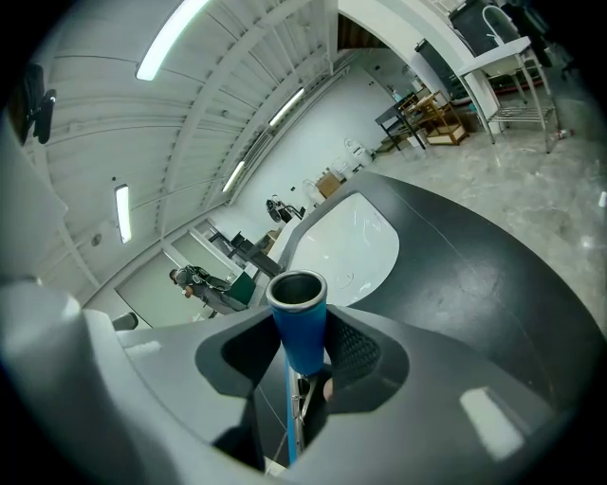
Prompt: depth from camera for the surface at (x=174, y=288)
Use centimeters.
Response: 285 centimeters

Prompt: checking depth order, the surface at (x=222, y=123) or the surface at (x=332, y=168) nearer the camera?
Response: the surface at (x=222, y=123)

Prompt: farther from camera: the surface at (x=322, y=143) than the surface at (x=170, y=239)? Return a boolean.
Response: true

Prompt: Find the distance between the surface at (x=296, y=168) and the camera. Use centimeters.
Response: 475 centimeters

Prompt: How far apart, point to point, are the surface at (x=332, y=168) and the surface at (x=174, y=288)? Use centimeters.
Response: 593 centimeters

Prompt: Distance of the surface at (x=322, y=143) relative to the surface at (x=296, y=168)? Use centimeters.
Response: 123 centimeters

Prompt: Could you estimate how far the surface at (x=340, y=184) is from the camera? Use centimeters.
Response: 427 centimeters

